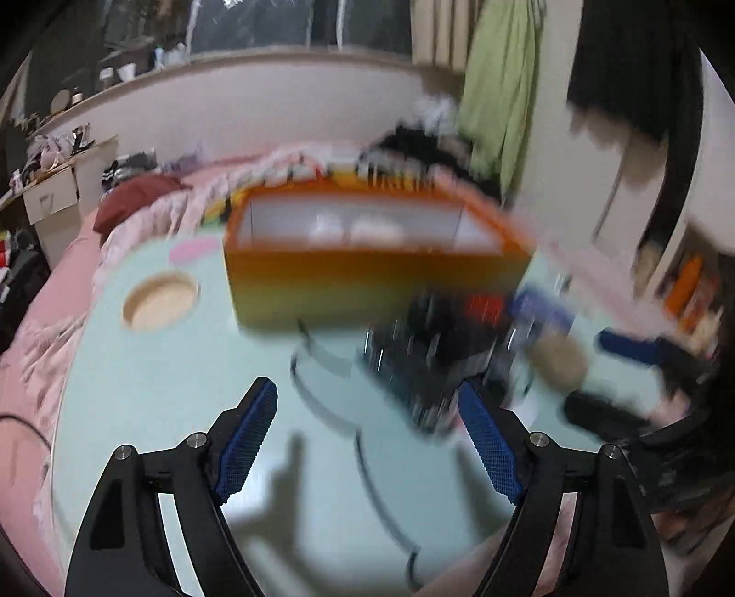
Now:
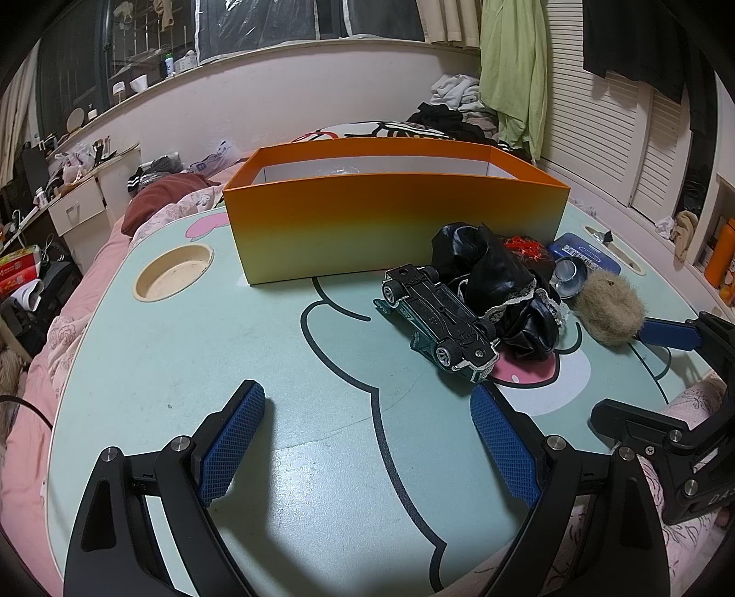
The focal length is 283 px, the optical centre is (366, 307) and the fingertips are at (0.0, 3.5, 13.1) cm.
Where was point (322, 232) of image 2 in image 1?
[312, 291]
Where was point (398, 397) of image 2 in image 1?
[377, 435]
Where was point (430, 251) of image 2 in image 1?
[406, 310]
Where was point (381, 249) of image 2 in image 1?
[362, 302]
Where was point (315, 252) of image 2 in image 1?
[303, 303]
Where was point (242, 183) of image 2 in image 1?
[235, 233]
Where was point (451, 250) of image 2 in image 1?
[425, 321]
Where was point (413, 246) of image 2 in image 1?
[390, 303]
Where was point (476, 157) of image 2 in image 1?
[449, 212]
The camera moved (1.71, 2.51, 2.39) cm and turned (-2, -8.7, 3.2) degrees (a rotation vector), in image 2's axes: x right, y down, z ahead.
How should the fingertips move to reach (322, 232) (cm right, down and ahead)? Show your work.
Match in image 1: (312, 291)
Lens distortion: small
Corrected for the turn = (312, 291) rotated by (2, 8.7, -3.2) degrees = (354, 283)
Parallax in y = 283 - 232 = 51 px
Pixels from centre = 283 - 307 = -24 px
Depth = (focal length × move down - pixels from centre × move ahead) / parallax = (283 × 2.51 - (-24) × 2.39) / 51 = (710.33 - (-57.36)) / 51 = 767.69 / 51 = 15.1 cm
Right of the camera = (x - centre x) × depth / focal length = (322 - 366) × 15.1 / 283 = -2.3 cm
Down from the camera = (y - centre y) × depth / focal length = (232 - 307) × 15.1 / 283 = -4.0 cm
Offset = (right, down, depth) - fingertips = (-2.3, -4.0, 15.1) - (0.0, 3.5, 13.1) = (-2.3, -7.5, 2.0) cm
Between the fingers? no
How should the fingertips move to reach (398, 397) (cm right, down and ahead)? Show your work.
Match in image 1: (377, 435)
Lens distortion: small
Corrected for the turn = (377, 435) rotated by (2, 8.7, -3.2) degrees = (427, 424)
Parallax in x = 427 - 398 = 29 px
Pixels from centre = 427 - 366 = 61 px
Depth = (focal length × move right - pixels from centre × move ahead) / parallax = (283 × 1.71 - 61 × 2.39) / 29 = (483.93 - 145.79) / 29 = 338.14 / 29 = 11.7 cm
Right of the camera ≈ 1.4 cm
Down from the camera ≈ 3.9 cm
Offset = (right, down, depth) - fingertips = (1.4, 3.9, 11.7) - (0.0, 3.5, 13.1) = (1.4, 0.4, -1.4) cm
Between the fingers? yes
